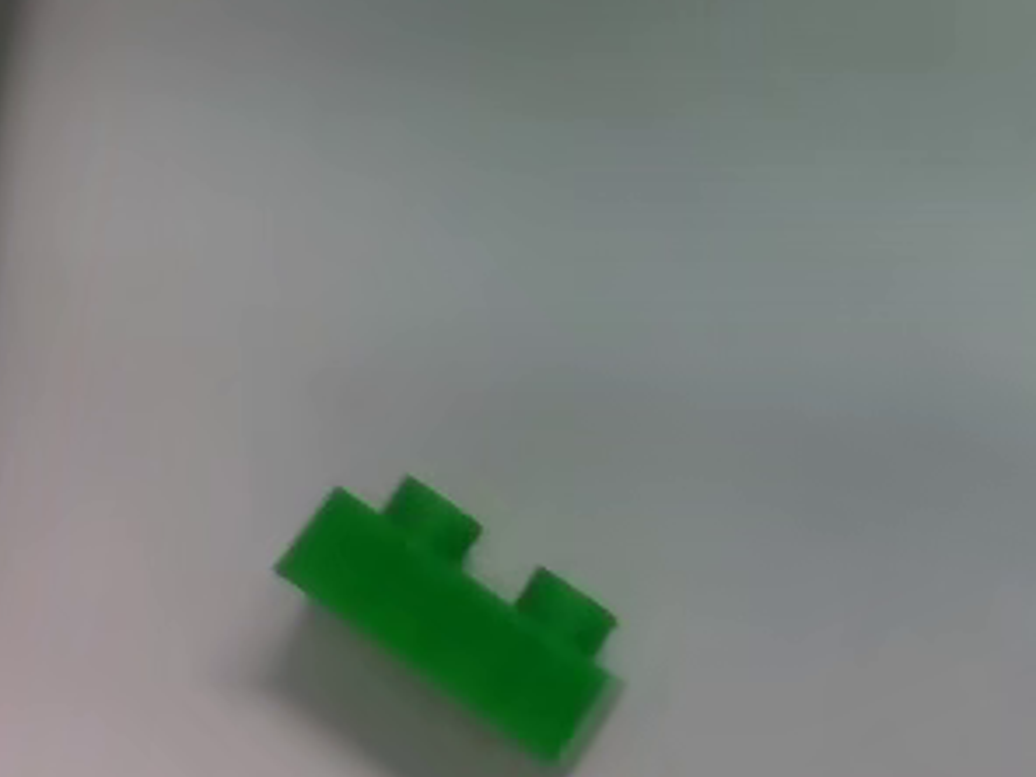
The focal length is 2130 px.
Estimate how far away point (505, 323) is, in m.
0.22
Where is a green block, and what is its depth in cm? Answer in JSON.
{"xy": [365, 565], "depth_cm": 19.7}
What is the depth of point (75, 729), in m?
0.21
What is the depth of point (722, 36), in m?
0.23
